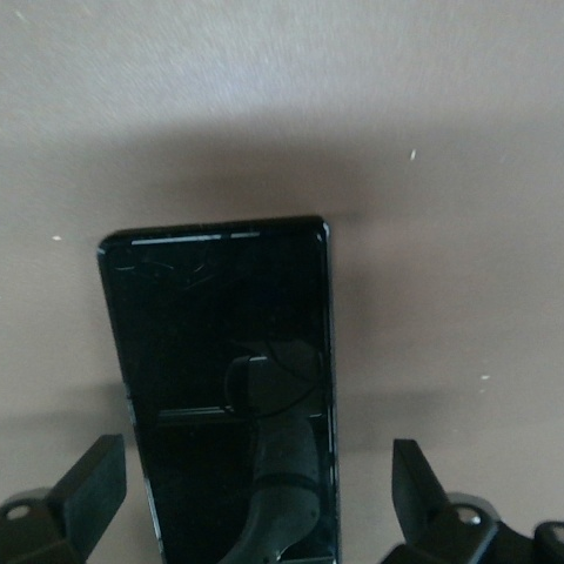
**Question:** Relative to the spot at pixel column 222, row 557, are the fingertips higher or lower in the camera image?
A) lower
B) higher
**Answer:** B

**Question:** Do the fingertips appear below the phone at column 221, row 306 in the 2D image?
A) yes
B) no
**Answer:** A

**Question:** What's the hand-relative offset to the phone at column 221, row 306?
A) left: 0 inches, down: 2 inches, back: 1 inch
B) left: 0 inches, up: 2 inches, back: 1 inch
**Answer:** B

